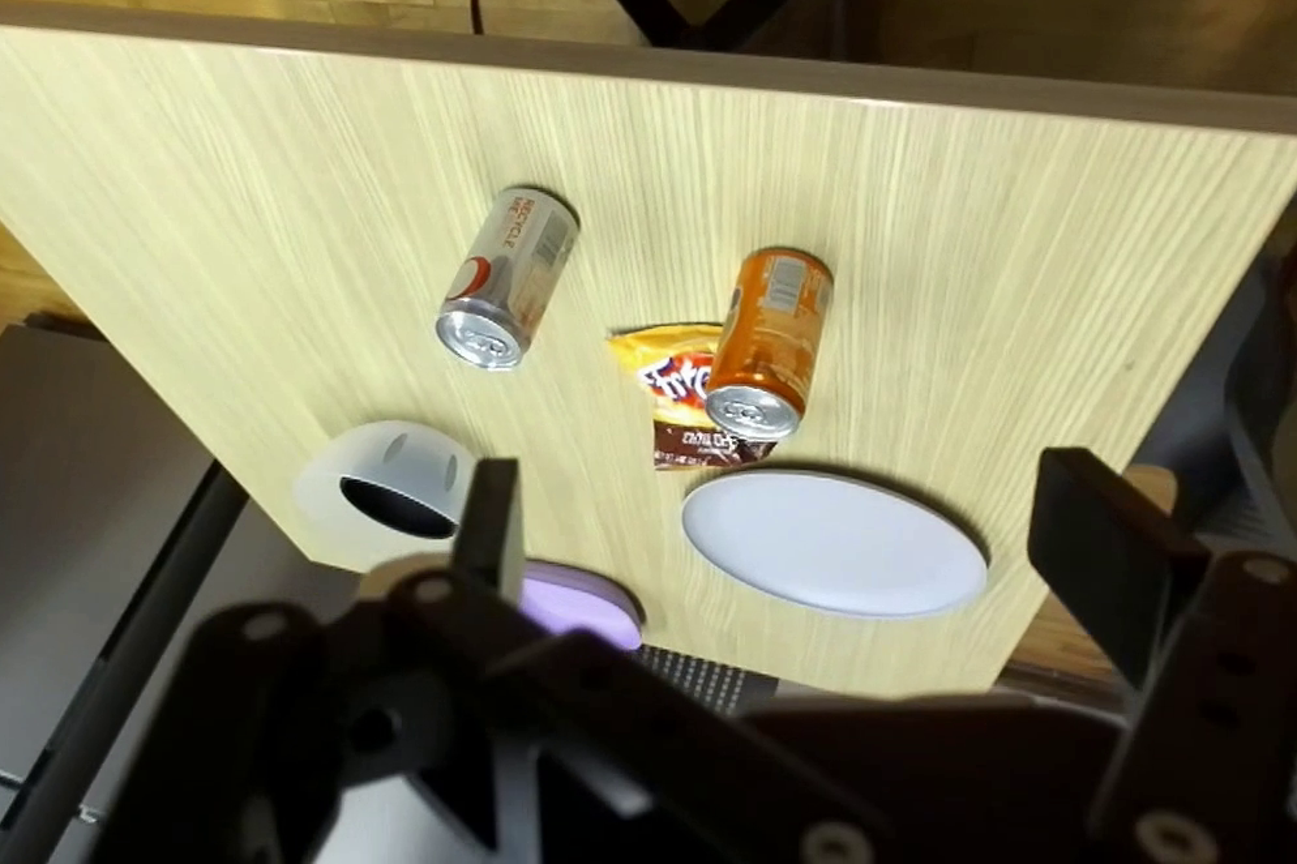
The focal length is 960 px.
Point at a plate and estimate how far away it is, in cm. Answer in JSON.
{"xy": [834, 544], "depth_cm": 82.3}
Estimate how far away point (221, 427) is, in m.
1.03
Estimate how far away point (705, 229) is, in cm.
54.6
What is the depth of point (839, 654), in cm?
105.6
